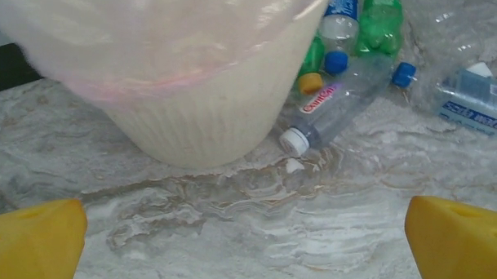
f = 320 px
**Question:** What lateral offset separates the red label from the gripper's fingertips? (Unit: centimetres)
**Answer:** 10.3 cm to the right.

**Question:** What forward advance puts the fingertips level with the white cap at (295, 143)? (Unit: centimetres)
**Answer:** ~23.4 cm.

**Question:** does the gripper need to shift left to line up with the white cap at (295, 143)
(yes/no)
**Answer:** No.

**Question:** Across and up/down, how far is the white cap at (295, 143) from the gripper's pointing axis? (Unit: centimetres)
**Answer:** 5.8 cm to the right, then 13.3 cm down.

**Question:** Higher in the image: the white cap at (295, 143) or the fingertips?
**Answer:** The white cap at (295, 143).

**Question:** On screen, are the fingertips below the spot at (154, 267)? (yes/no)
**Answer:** No.

